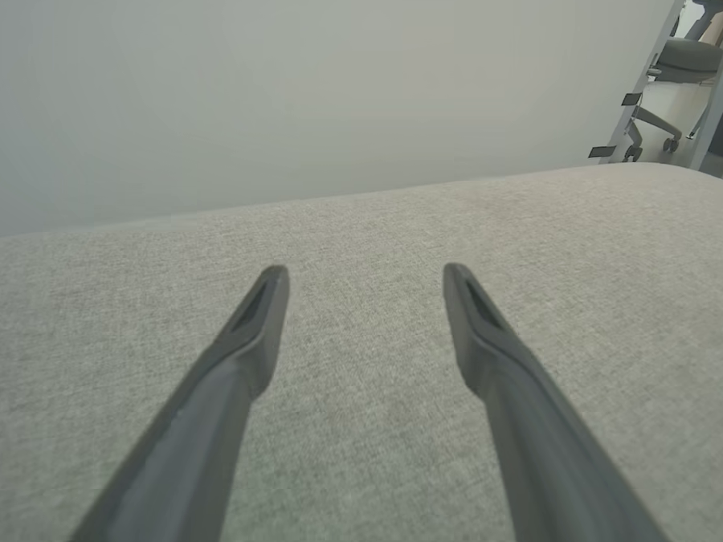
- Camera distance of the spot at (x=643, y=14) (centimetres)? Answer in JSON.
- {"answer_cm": 53.9}
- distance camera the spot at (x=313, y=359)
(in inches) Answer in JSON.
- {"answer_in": 5.5}
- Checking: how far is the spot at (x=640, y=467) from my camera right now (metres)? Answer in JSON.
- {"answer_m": 0.123}
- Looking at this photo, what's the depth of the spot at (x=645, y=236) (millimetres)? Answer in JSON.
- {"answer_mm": 261}
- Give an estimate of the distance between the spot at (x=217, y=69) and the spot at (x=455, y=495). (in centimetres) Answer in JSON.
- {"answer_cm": 40.8}
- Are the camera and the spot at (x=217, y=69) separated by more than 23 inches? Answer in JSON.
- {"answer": false}
